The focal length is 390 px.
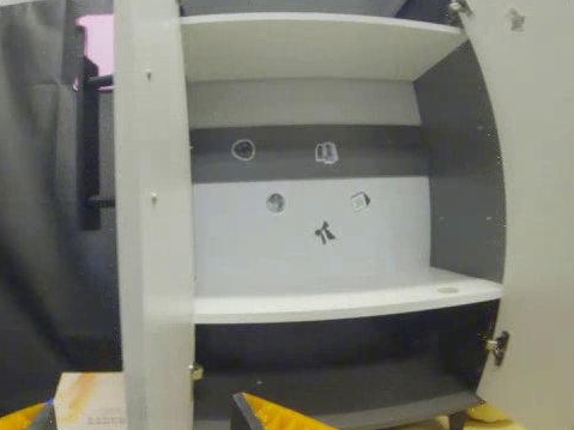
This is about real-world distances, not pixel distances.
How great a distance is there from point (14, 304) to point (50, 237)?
251 mm

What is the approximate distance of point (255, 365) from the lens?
27.67 inches

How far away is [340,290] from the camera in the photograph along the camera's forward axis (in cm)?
66.7

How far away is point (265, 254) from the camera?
2.419 feet

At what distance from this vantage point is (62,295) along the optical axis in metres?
0.875

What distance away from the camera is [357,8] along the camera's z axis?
0.737 metres

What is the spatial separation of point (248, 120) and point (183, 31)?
259mm

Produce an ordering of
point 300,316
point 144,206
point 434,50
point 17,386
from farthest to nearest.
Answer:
point 17,386 → point 434,50 → point 300,316 → point 144,206

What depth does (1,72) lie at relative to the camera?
856 millimetres

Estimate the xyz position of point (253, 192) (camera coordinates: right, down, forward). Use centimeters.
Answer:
(-6.4, -4.9, 73.4)

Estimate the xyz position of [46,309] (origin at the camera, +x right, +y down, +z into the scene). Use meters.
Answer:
(-0.632, 0.305, 0.858)

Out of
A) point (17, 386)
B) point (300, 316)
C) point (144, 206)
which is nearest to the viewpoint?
point (144, 206)

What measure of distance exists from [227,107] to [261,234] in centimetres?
28.9

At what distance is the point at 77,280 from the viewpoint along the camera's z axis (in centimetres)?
88.9

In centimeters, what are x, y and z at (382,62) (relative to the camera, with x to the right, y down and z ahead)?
(21.4, -32.3, 69.0)

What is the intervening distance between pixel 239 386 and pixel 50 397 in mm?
687

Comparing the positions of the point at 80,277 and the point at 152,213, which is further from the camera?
the point at 80,277

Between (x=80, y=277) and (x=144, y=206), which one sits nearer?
(x=144, y=206)

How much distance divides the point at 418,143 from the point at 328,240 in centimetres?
31.6

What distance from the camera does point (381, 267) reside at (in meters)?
0.785

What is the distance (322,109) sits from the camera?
2.508 ft

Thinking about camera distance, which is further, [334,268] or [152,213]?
[334,268]

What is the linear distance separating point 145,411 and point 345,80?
76.7 centimetres
